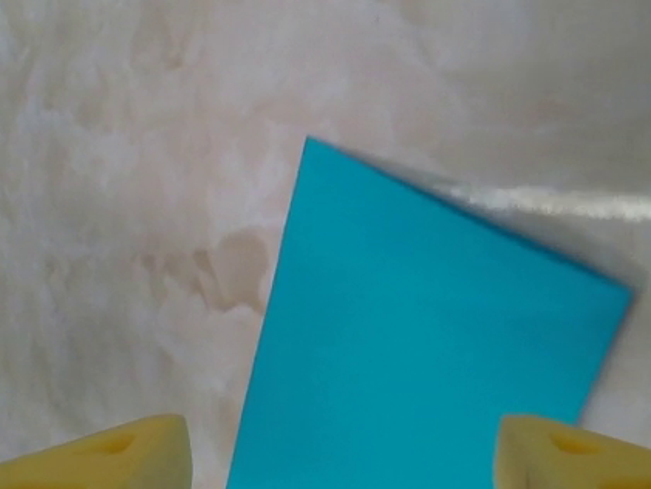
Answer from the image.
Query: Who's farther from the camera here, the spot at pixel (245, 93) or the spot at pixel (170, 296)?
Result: the spot at pixel (170, 296)
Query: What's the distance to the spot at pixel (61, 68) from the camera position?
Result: 277 mm
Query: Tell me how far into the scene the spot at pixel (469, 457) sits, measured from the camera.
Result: 144 mm
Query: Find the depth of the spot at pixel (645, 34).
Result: 108 mm
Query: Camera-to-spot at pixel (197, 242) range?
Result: 213 mm
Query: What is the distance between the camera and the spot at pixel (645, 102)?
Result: 110 mm
